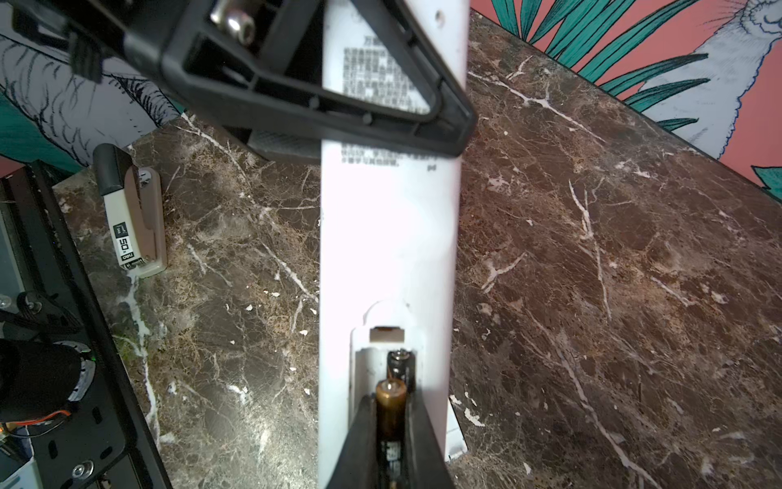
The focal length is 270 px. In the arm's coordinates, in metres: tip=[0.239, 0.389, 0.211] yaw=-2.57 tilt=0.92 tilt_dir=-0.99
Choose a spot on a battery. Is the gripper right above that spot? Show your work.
Battery: at (400, 360)
Going straight down, the gripper lands at: (384, 409)
Gap right in the picture: about 0.006 m
Gap up in the picture: about 0.014 m
Picture right, in the arm's axes = (cos(yaw), sin(yaw)) = (cos(-2.57), sin(-2.57)) = (-0.841, -0.541)
Picture up, in the arm's axes = (-sin(yaw), cos(yaw)) = (0.541, -0.841)
Move = gap right * picture right + gap up * picture up = 0.006 * (-0.841, -0.541) + 0.014 * (0.541, -0.841) = (0.003, -0.015) m
Target = tip + move = (0.239, 0.389) + (0.003, -0.015) = (0.242, 0.374) m
Length of the move = sqrt(0.003^2 + (-0.015)^2) = 0.015 m
Lined up (within 0.02 m)? 0.015 < 0.02, so yes
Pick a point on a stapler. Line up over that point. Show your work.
Stapler: at (128, 186)
Going straight down, the gripper lands at: (384, 409)
Gap right in the picture: about -0.304 m
Gap up in the picture: about 0.215 m
Picture right, in the arm's axes = (cos(yaw), sin(yaw)) = (cos(-2.57), sin(-2.57)) = (-0.841, -0.541)
Picture up, in the arm's axes = (-sin(yaw), cos(yaw)) = (0.541, -0.841)
Move = gap right * picture right + gap up * picture up = -0.304 * (-0.841, -0.541) + 0.215 * (0.541, -0.841) = (0.372, -0.016) m
Target = tip + move = (0.239, 0.389) + (0.372, -0.016) = (0.611, 0.373) m
Length of the move = sqrt(0.372^2 + (-0.016)^2) = 0.372 m
Lined up before moving (within 0.02 m)? 0.372 >= 0.02, so no
